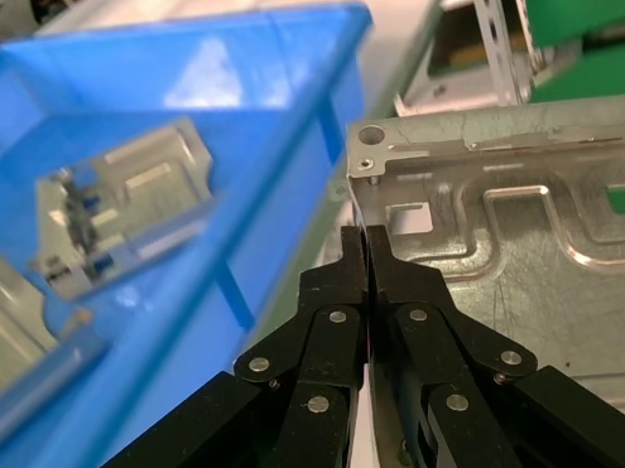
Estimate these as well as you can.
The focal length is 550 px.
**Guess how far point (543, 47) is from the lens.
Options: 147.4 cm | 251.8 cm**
147.4 cm

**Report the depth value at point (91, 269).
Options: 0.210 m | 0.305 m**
0.305 m

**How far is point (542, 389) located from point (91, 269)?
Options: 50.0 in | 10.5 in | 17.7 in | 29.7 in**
10.5 in

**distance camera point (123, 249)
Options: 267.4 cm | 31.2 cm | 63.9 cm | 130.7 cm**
31.2 cm

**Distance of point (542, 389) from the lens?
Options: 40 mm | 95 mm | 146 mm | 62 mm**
95 mm

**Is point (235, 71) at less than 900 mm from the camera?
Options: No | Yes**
Yes

